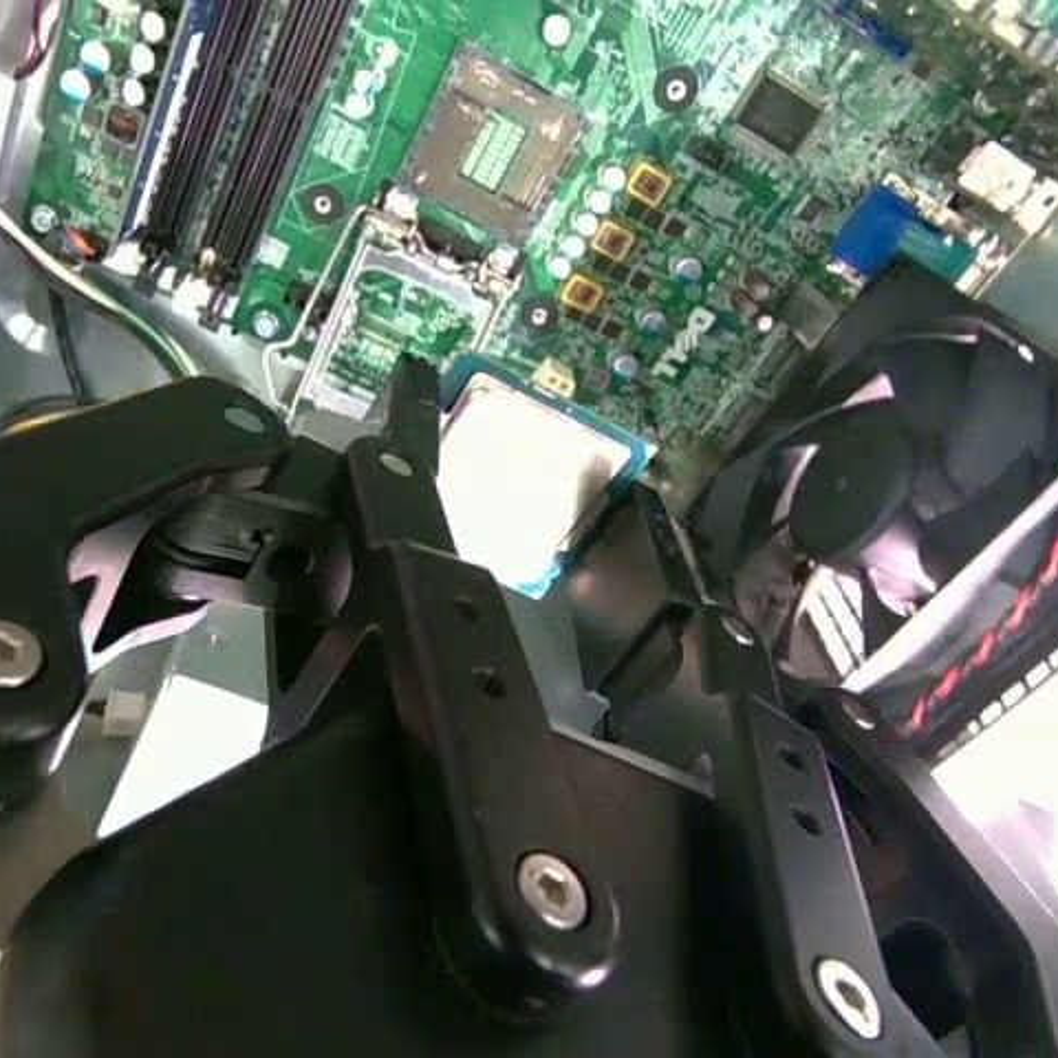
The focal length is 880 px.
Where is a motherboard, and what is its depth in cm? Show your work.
Pixel: (627, 199)
Edges: (36, 229), (1034, 229)
Size in pixels = 1034 - 36 = 998 px
Actual size: about 28.2 cm
Depth = focal length * actual size / size in pixels = 880 * 28.2 / 998 = 24.9 cm
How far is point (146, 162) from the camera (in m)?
0.228
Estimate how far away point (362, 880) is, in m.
0.066
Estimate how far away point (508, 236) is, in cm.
26.3
